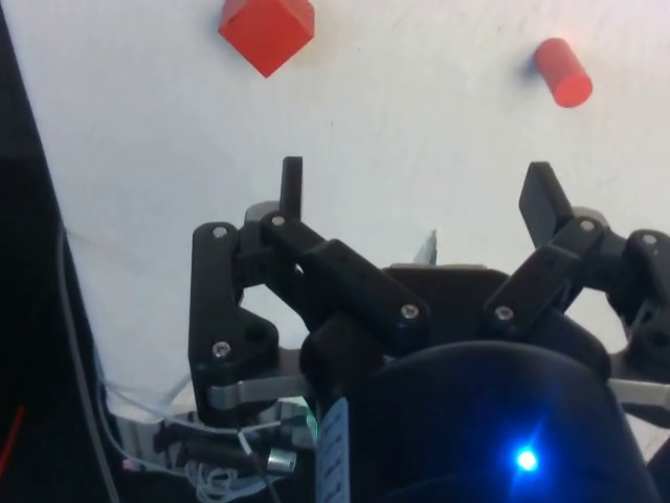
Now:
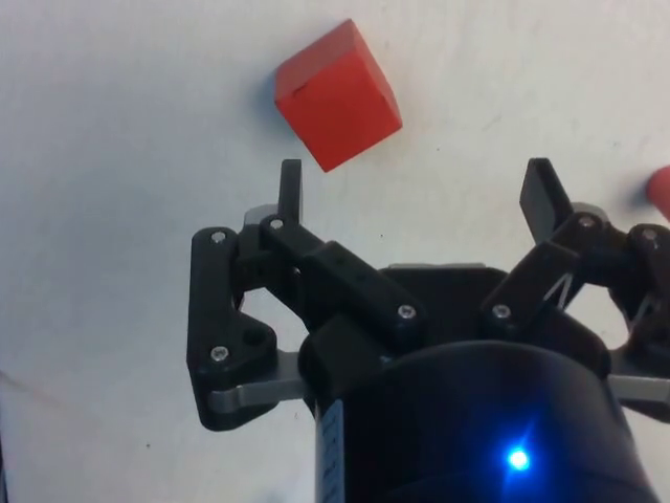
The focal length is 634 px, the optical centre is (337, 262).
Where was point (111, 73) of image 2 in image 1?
[110, 22]
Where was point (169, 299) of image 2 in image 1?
[184, 189]
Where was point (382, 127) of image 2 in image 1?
[299, 38]
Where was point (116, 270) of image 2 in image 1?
[142, 171]
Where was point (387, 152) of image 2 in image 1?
[321, 56]
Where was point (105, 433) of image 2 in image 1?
[159, 298]
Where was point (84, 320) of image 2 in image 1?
[126, 211]
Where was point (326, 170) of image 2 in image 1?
[265, 76]
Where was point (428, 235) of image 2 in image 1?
[368, 119]
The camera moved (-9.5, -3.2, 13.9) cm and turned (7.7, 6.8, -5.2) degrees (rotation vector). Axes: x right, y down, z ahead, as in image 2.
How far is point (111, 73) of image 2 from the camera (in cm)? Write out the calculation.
Same point in image 1: (110, 22)
Lens distortion: small
Corrected for the turn = (110, 22) rotated by (-7.7, -6.8, 5.2) degrees = (53, 83)
Parallax in x = 53 − 111 = -58 px
Pixels from centre = 53 − 337 = -284 px
Depth = (focal length × move right − pixels from centre × move ahead) / parallax = (634 × (-9.5) − (-284) × 13.9) / (-58) = (-6023 − (-3947.6)) / (-58) = -2075.4 / (-58) = 35.8 cm
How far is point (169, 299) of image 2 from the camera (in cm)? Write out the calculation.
Same point in image 1: (184, 189)
Lens distortion: small
Corrected for the turn = (184, 189) rotated by (-7.7, -6.8, 5.2) degrees = (107, 256)
Parallax in x = 107 − 169 = -62 px
Pixels from centre = 107 − 337 = -230 px
Depth = (focal length × move right − pixels from centre × move ahead) / parallax = (634 × (-9.5) − (-230) × 13.9) / (-62) = (-6023 − (-3197)) / (-62) = -2826 / (-62) = 45.6 cm
